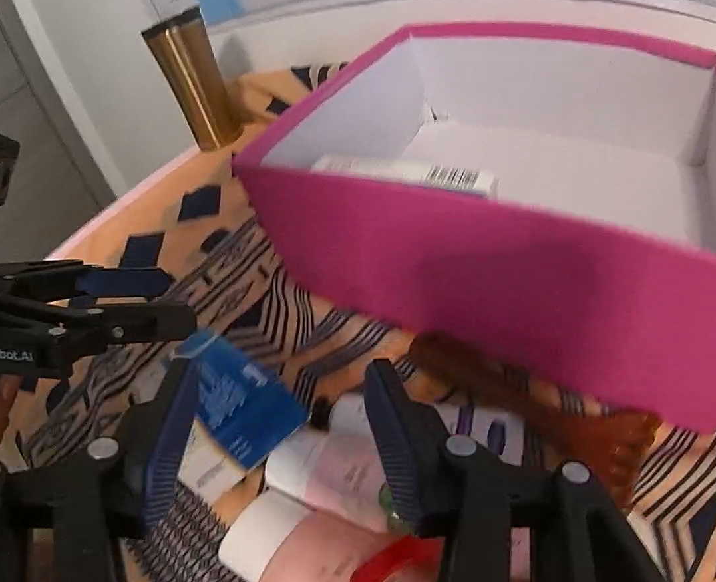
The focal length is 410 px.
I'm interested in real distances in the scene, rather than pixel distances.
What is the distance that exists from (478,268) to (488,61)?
243 mm

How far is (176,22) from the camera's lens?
1.243ft

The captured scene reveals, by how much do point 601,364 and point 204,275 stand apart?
284 mm

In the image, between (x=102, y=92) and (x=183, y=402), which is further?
(x=102, y=92)

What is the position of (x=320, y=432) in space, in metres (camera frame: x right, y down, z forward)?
(-0.015, 0.063, 0.176)

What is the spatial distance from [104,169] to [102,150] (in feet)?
0.236

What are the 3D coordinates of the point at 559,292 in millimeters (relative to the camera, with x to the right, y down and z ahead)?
(78, 2, 144)

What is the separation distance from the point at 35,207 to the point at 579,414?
1500mm

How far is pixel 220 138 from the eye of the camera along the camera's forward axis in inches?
19.59

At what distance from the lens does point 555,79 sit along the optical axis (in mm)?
281

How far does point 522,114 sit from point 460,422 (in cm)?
28.1

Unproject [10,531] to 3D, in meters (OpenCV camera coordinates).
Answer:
(-0.051, 0.040, 0.038)

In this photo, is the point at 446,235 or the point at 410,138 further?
the point at 410,138

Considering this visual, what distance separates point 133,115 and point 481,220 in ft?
3.528

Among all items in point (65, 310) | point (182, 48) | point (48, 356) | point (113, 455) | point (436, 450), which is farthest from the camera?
point (182, 48)

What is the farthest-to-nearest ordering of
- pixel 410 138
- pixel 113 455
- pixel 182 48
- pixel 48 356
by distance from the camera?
pixel 182 48, pixel 410 138, pixel 48 356, pixel 113 455

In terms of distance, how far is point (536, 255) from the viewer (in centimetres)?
13.9

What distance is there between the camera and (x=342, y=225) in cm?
19.4

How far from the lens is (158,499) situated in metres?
0.060

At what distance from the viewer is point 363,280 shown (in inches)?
8.67

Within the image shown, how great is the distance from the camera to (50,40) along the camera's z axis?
0.855 metres

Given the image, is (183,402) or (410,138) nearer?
(183,402)

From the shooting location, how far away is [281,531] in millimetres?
140
